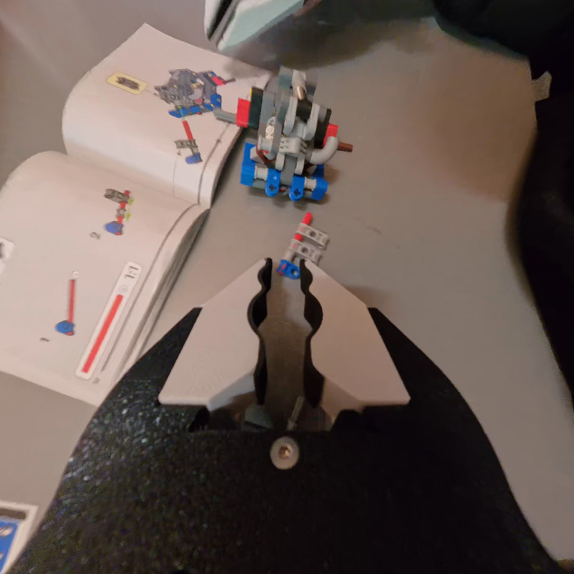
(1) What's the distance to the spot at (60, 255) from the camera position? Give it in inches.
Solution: I'd estimate 5.5 in.
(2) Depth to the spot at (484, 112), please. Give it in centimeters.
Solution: Maybe 20.7 cm.
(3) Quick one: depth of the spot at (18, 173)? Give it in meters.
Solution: The spot at (18, 173) sits about 0.140 m away.
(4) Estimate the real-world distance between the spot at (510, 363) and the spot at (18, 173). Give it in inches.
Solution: That's roughly 12.9 in.
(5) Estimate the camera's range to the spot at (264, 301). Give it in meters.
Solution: The camera is 0.105 m from the spot at (264, 301).
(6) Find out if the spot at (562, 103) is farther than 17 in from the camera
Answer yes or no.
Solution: no
